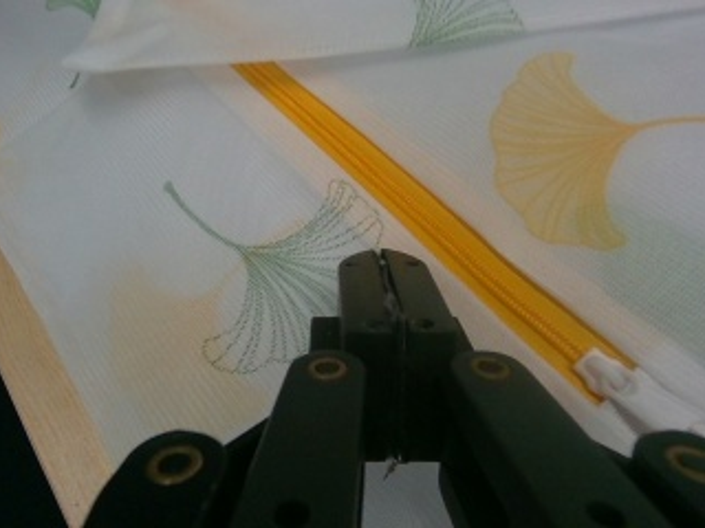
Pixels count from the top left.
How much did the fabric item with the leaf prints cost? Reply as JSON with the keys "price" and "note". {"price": null, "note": "The photo doesn't show what it cost, so I can't tell."}
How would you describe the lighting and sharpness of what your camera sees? Dim lighting, slightly soft and grainy
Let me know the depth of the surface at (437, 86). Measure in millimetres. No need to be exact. About 133 millimeters.
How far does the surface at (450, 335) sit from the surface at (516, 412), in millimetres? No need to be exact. About 17 millimeters.
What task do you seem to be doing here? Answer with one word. Unzipping
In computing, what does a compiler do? Translates source code into machine code
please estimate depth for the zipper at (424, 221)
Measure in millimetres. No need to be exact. About 118 millimeters.
